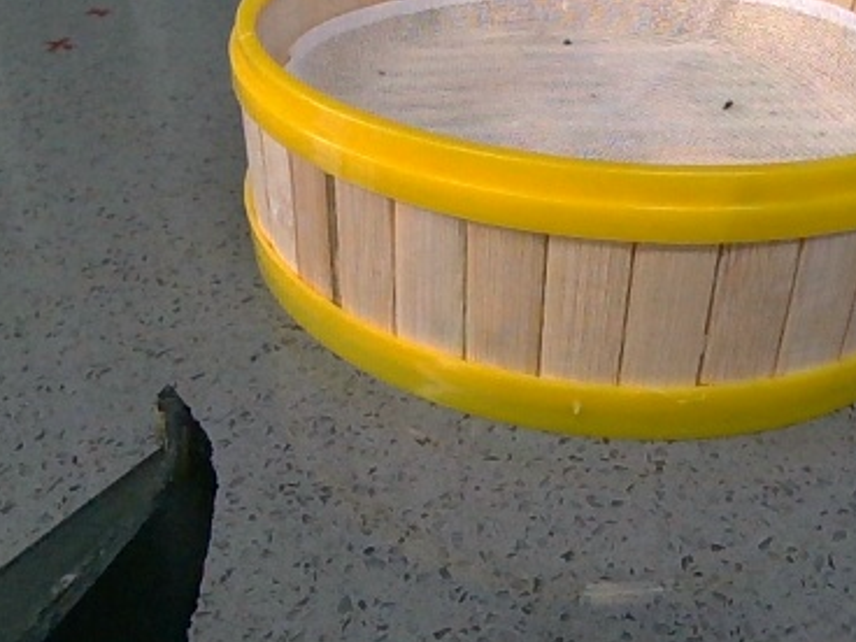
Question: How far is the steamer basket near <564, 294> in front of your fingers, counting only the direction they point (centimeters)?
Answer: 8.9 cm.

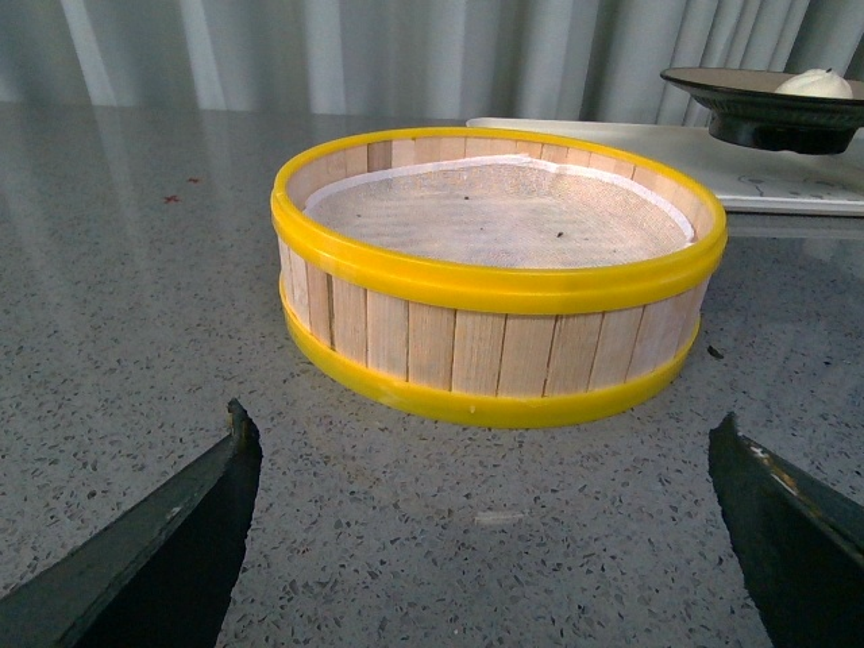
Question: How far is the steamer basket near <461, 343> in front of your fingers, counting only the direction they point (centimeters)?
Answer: 8.9 cm.

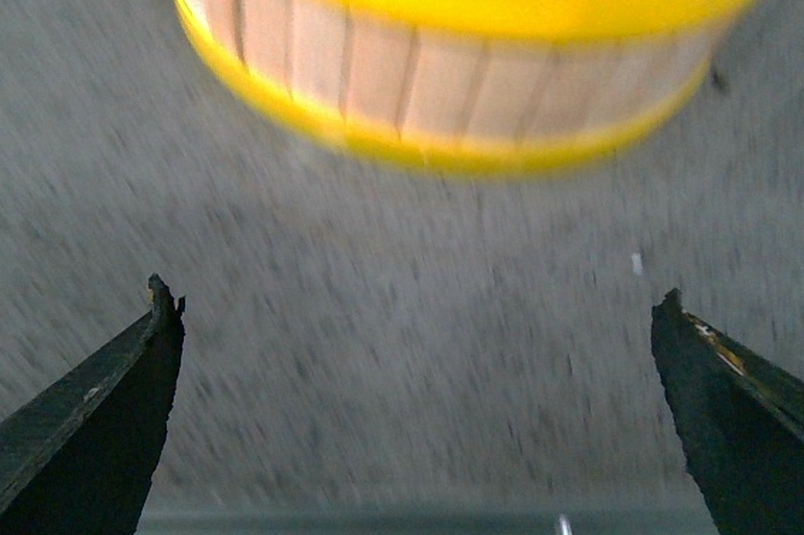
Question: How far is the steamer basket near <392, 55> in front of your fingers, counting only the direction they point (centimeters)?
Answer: 7.0 cm.

